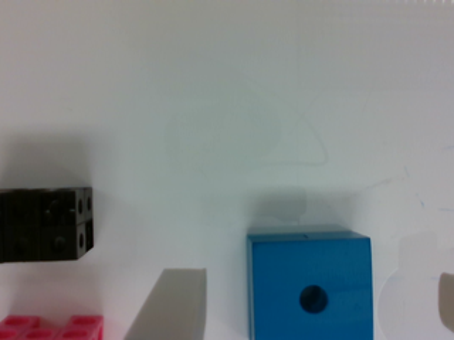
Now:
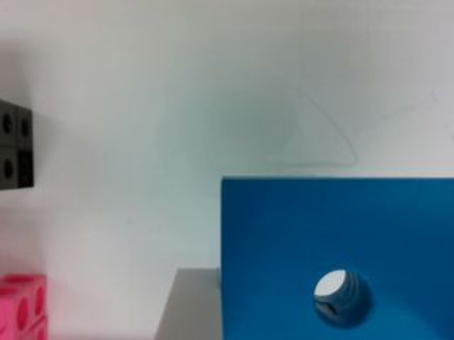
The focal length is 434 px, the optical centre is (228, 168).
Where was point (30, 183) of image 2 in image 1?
[91, 245]
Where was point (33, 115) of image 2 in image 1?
[93, 192]
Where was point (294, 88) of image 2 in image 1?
[295, 166]
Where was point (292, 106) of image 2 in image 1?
[294, 180]
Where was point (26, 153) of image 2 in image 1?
[89, 223]
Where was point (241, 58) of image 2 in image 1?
[254, 144]
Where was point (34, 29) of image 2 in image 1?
[93, 124]
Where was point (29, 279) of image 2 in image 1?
[91, 321]
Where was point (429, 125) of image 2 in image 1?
[401, 193]
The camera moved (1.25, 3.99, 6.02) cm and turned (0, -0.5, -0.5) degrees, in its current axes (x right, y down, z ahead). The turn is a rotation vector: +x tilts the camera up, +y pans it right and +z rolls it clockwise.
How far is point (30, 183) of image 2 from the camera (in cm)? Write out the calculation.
Same point in image 1: (91, 245)
Lens distortion: small
Without the rotation = (91, 245) rotated by (0, 0.5, 0.5) degrees = (94, 244)
Disparity in x = 94 - 30 = 64 px
Pixels from centre = 94 - 228 = -134 px
Depth = (focal length × move right - pixels from centre × move ahead) / disparity = (434 × 1.25 - (-134) × 6.02) / 64 = (542.5 - (-806.68)) / 64 = 1349.18 / 64 = 21.1 cm
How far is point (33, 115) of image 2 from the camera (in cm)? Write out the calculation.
Same point in image 1: (93, 192)
Lens distortion: small
Without the rotation = (93, 192) rotated by (0, 0.5, 0.5) degrees = (97, 191)
Disparity in y = 191 - 115 = 76 px
Pixels from centre = 191 - 168 = 23 px
Depth = (focal length × move down - pixels from centre × move ahead) / disparity = (434 × 3.99 - 23 × 6.02) / 76 = (1731.66 - 138.46) / 76 = 1593.2 / 76 = 21.0 cm
